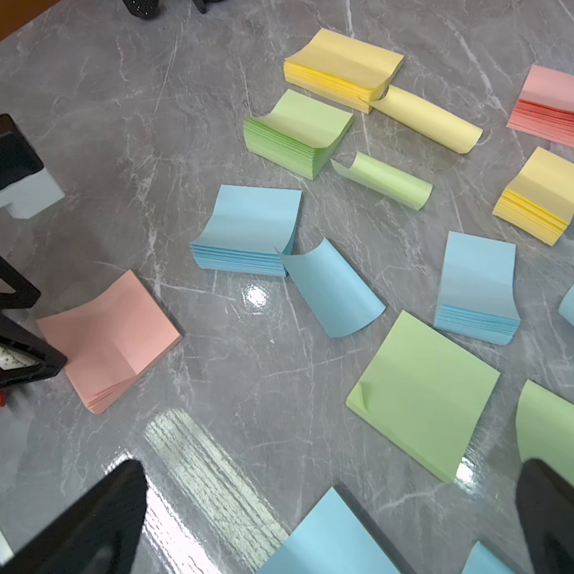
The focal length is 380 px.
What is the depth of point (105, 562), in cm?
8.2
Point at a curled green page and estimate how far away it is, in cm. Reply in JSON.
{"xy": [371, 173], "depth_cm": 33.6}
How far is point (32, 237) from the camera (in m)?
0.357
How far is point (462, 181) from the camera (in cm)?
34.0
